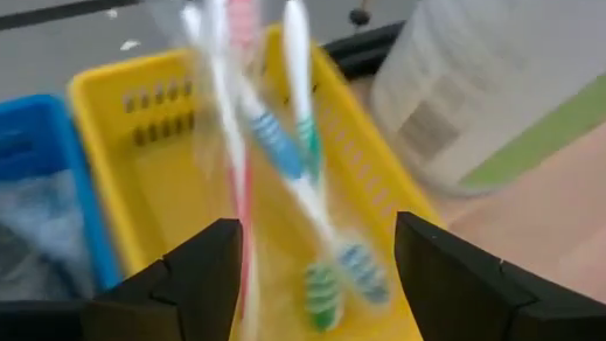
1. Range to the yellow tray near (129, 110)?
approx. 17 centimeters
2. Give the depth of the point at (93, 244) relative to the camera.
approx. 13 centimeters
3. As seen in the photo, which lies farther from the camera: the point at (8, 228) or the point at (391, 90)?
the point at (391, 90)
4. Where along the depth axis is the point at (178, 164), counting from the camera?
approx. 20 centimeters
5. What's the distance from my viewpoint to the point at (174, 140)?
approx. 20 centimeters
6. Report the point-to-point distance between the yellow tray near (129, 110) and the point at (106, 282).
approx. 8 centimeters
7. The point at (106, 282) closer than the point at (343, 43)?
yes
